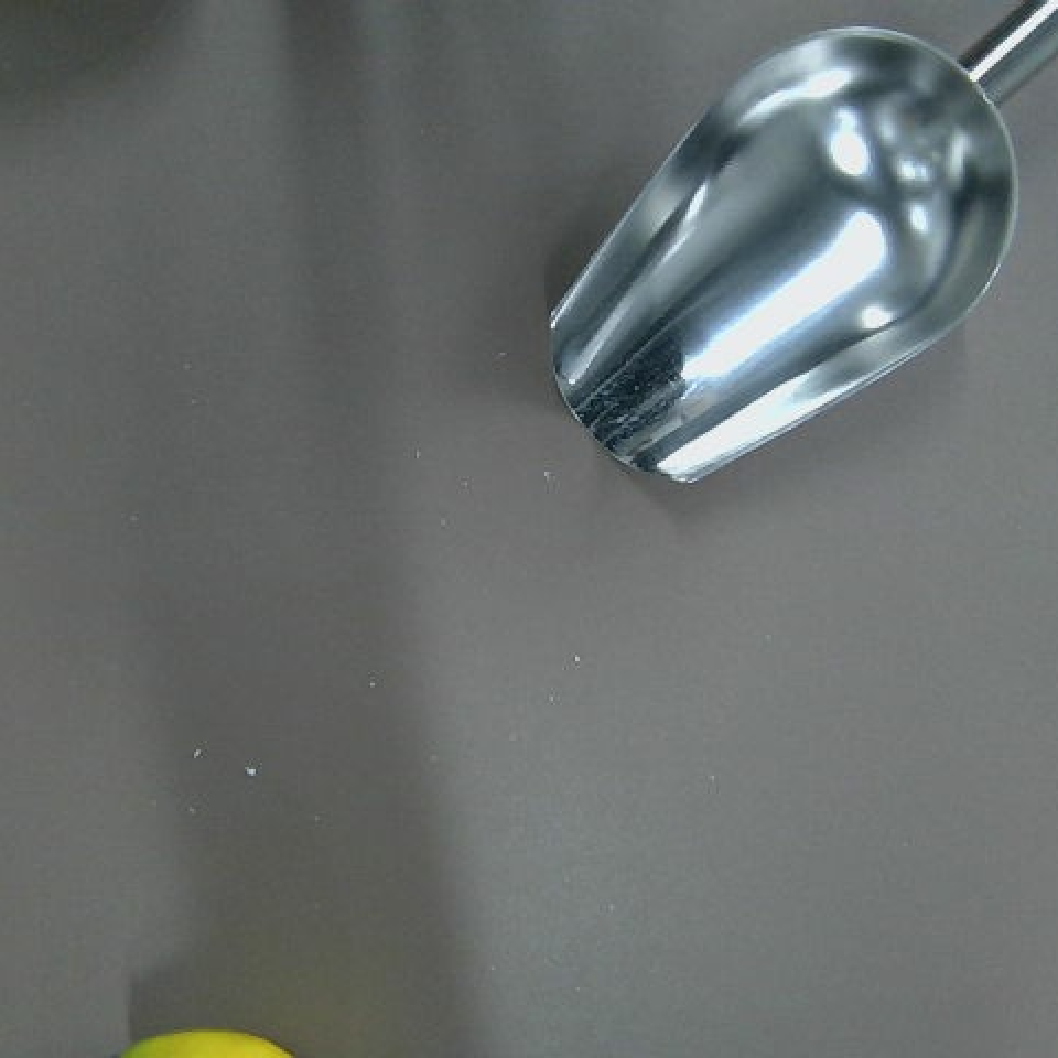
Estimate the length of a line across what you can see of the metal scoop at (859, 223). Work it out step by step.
Actual size ≈ 9.8 cm
Opposite edges: (729, 93), (958, 322)
Apparent size = √((958 - 729)² + (322 - 93)²) = 324 px
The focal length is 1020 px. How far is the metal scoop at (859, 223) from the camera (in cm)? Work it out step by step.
Depth = focal length × actual size / apparent size = 1020 × 9.8 / 324 = 30.9 cm
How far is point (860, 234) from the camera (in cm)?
31.2
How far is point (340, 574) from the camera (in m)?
0.34
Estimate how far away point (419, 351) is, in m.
0.34
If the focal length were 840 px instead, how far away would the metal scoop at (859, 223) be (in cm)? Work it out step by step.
Depth = focal length × actual size / apparent size = 840 × 9.8 / 324 = 25.4 cm
